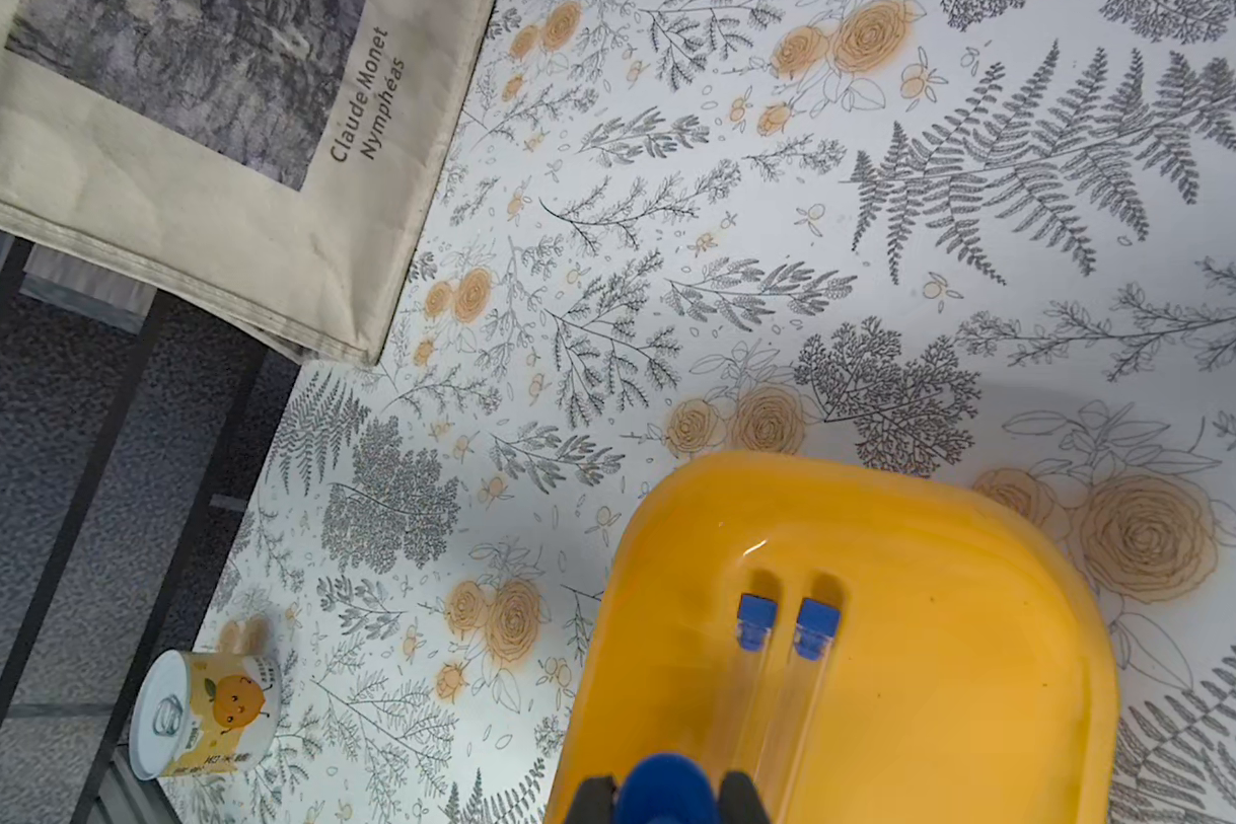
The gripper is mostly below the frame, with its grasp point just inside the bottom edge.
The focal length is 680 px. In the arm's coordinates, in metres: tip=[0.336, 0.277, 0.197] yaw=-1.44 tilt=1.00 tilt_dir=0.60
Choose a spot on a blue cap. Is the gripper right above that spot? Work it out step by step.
Blue cap: at (662, 811)
Spot straight below the gripper: (961, 764)
Offset right in the image ≈ 0.006 m (as if seen from straight overhead; perspective puts the point's pixel left of the landing spot)
Offset up in the image ≈ 0.001 m
Image right, in the arm's axes = (cos(yaw), sin(yaw)) = (cos(-1.44), sin(-1.44)) = (0.130, -0.991)
Image up, in the arm's axes = (-sin(yaw), cos(yaw)) = (0.991, 0.130)
Move = offset right * image right + offset up * image up = 0.006 * (0.130, -0.991) + 0.001 * (0.991, 0.130) = (0.002, -0.006) m
New position = tip + move = (0.336, 0.277) + (0.002, -0.006) = (0.338, 0.271) m
Distance to move = sqrt(0.002^2 + (-0.006)^2) = 0.006 m
Lined up (within 0.02 m)? 0.006 < 0.02, so yes
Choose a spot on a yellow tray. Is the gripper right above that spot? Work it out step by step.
Yellow tray: at (946, 811)
Spot straight below the gripper: (961, 764)
Offset right in the image ≈ -0.007 m
Offset up in the image ≈ -0.013 m
Image right, in the arm's axes = (cos(yaw), sin(yaw)) = (cos(-1.44), sin(-1.44)) = (0.130, -0.991)
Image up, in the arm's axes = (-sin(yaw), cos(yaw)) = (0.991, 0.130)
Move = offset right * image right + offset up * image up = -0.007 * (0.130, -0.991) + (-0.013) * (0.991, 0.130) = (-0.014, 0.005) m
New position = tip + move = (0.336, 0.277) + (-0.014, 0.005) = (0.322, 0.282) m
Distance to move = sqrt((-0.014)^2 + 0.005^2) = 0.015 m
Lined up (within 0.02 m)? 0.015 < 0.02, so yes
